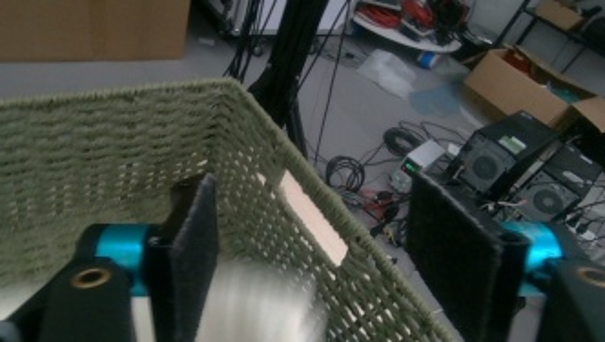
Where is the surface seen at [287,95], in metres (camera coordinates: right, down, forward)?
(-0.051, -0.237, 1.264)

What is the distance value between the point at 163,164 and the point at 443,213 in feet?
0.942

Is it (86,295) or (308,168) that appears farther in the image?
(308,168)

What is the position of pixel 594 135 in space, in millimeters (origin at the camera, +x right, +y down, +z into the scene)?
(1670, -199, 2398)

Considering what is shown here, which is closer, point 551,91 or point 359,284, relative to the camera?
point 359,284

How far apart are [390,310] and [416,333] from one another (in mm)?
18

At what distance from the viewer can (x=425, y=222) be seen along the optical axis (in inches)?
3.81

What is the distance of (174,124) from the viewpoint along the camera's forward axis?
31.1 centimetres

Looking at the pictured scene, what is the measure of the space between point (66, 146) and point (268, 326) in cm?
19.9

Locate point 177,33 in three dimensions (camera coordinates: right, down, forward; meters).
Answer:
(-0.553, -0.607, 1.739)

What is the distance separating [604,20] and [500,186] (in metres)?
1.666

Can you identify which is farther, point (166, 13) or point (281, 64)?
point (166, 13)

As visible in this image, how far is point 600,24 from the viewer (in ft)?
7.825

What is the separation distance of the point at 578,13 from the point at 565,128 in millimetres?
759

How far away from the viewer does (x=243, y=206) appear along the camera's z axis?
0.341 metres

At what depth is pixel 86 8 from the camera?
143.8 cm

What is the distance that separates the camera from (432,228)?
9.4cm

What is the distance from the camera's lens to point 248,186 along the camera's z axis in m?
0.326

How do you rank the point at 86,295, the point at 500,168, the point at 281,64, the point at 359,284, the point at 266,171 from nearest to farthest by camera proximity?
1. the point at 86,295
2. the point at 359,284
3. the point at 266,171
4. the point at 281,64
5. the point at 500,168

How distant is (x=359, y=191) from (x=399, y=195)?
6.06 inches

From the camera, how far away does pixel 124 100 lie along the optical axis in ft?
0.892

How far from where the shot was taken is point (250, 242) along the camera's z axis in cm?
34.1

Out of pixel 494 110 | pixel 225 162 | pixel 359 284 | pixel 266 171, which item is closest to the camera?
pixel 359 284
